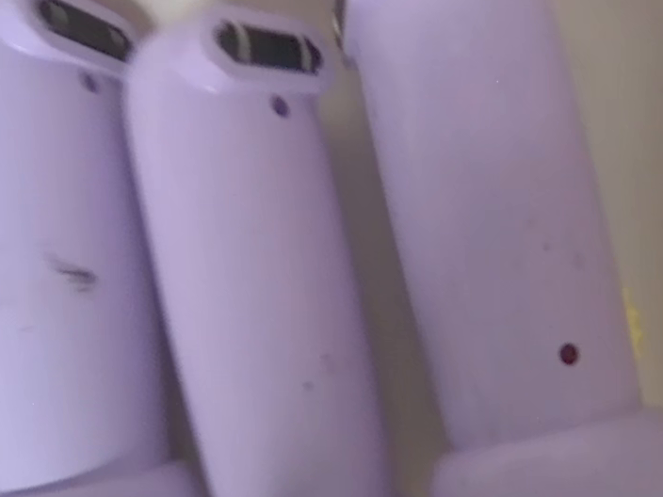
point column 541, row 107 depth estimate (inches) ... 4.1
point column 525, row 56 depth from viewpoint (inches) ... 4.1
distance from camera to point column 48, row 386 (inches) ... 4.5
